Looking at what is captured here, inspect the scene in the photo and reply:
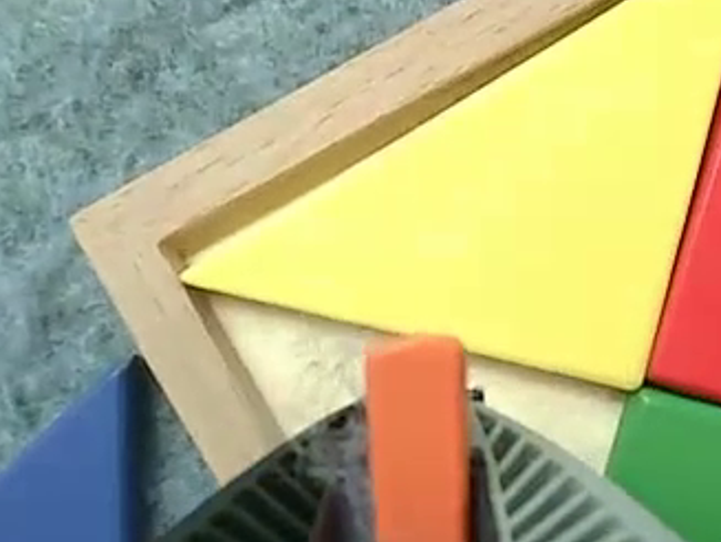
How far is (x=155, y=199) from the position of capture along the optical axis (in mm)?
144

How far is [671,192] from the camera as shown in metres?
0.137

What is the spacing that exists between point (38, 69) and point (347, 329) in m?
0.060

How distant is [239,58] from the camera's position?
15.1 centimetres

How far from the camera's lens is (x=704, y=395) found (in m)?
0.138

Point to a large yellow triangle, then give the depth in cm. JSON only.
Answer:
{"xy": [517, 197], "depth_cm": 13.9}

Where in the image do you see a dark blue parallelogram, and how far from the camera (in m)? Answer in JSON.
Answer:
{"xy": [42, 516], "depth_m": 0.147}

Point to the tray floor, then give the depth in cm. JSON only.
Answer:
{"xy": [285, 362], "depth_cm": 15.0}

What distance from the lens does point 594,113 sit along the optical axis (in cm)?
13.8

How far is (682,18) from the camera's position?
0.136 metres

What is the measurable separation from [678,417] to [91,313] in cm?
8.8

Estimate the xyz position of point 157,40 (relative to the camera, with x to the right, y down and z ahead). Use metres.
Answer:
(-0.030, -0.034, 0.152)

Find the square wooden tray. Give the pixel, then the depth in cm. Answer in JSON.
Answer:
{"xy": [472, 1], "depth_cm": 14.0}

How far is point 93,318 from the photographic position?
154mm

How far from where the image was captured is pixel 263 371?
0.492ft

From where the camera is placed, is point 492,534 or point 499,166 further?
point 499,166

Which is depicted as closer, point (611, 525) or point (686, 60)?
point (611, 525)

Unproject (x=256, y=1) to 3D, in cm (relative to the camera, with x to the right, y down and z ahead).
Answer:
(-1.5, -4.0, 15.0)

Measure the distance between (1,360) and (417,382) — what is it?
0.244 feet
